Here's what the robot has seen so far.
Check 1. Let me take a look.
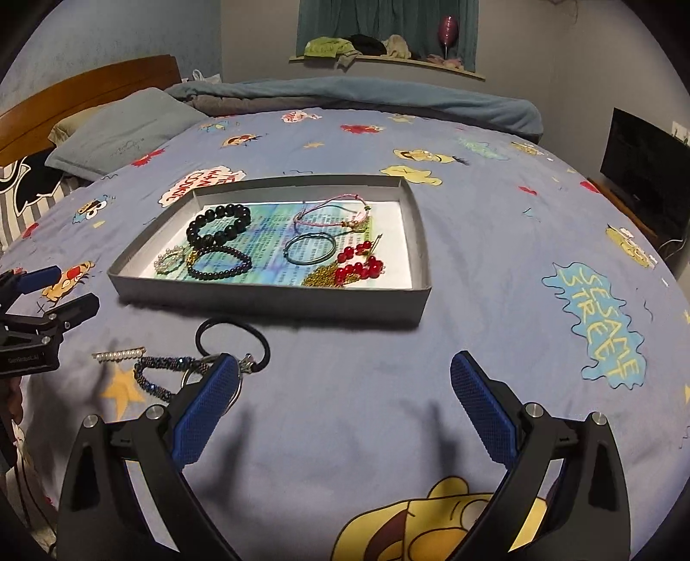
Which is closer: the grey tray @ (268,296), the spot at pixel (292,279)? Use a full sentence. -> When the grey tray @ (268,296) and the spot at pixel (292,279) are compared by distance to the camera, the closer is the grey tray @ (268,296).
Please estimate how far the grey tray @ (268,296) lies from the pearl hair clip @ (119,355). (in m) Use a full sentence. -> The estimated distance from the pearl hair clip @ (119,355) to the grey tray @ (268,296) is 0.148 m.
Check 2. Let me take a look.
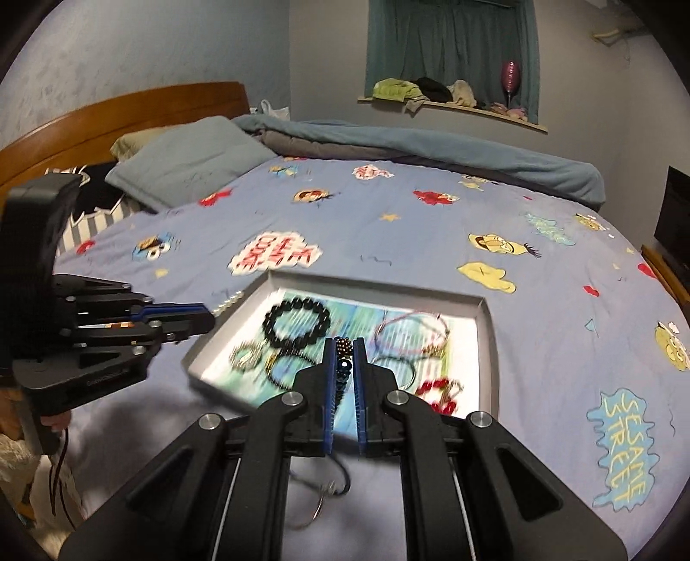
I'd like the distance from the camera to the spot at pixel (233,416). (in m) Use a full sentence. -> Along the camera's viewing axis, the spot at pixel (233,416) is 0.213 m out.
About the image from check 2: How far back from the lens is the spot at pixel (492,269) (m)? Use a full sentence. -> The camera sees the spot at pixel (492,269) at a depth of 0.388 m.
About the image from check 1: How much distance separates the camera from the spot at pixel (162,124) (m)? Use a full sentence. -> The spot at pixel (162,124) has a depth from the camera of 0.728 m.
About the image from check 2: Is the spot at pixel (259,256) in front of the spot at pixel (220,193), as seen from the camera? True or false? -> True
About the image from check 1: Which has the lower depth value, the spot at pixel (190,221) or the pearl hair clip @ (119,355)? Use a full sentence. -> From the camera's viewpoint, the closer of the spot at pixel (190,221) and the pearl hair clip @ (119,355) is the pearl hair clip @ (119,355).
